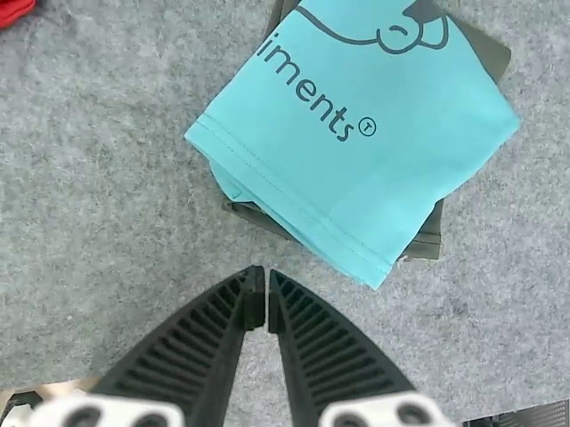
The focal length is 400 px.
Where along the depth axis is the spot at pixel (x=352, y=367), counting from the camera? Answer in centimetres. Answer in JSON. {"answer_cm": 9.0}
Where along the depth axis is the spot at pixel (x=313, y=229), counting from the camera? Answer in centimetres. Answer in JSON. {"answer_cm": 22.5}
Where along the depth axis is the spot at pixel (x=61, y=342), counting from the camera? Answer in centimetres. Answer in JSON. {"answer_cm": 26.1}
